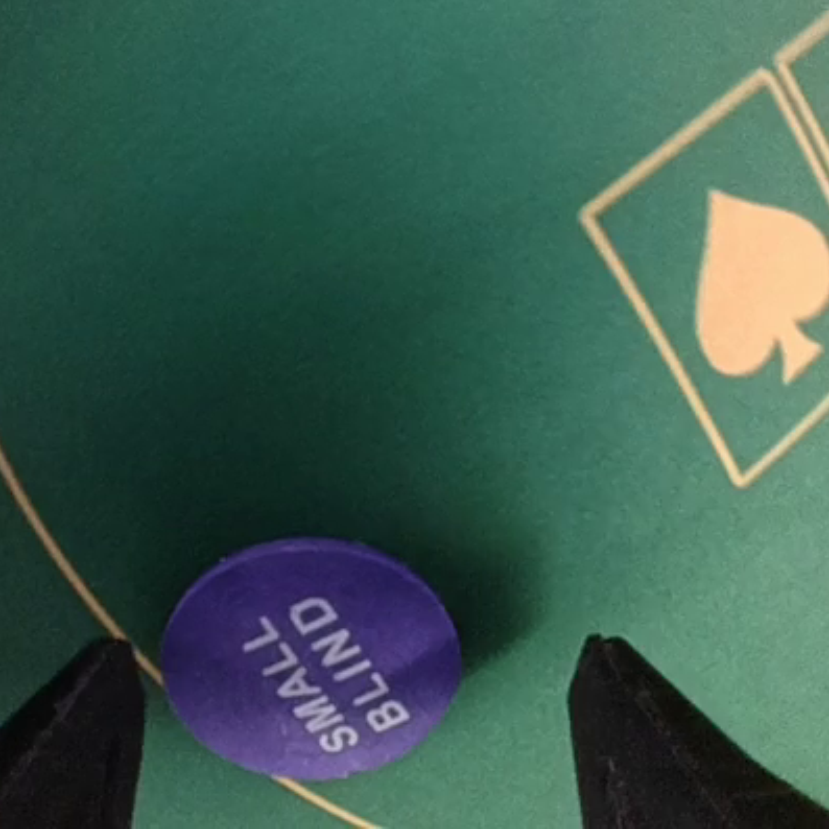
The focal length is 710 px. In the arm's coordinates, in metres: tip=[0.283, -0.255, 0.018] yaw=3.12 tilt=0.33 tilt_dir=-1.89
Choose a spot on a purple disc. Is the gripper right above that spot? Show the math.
Purple disc: pixel (312, 658)
Where the gripper would land: (354, 654)
Gap right in the picture: about -0.006 m
Gap up in the picture: about 0.000 m
Picture right, in the arm's axes = (cos(yaw), sin(yaw)) = (cos(3.12), sin(3.12)) = (-1.000, 0.022)
Picture up, in the arm's axes = (-sin(yaw), cos(yaw)) = (-0.022, -1.000)
Move = gap right * picture right + gap up * picture up = -0.006 * (-1.000, 0.022) + 0.000 * (-0.022, -1.000) = (0.006, 0.000) m
Goal = tip + move = (0.283, -0.255) + (0.006, 0.000) = (0.289, -0.255) m
Length of the move = sqrt(0.006^2 + 0.000^2) = 0.006 m
Lined up (within 0.02 m)? 0.006 < 0.02, so yes
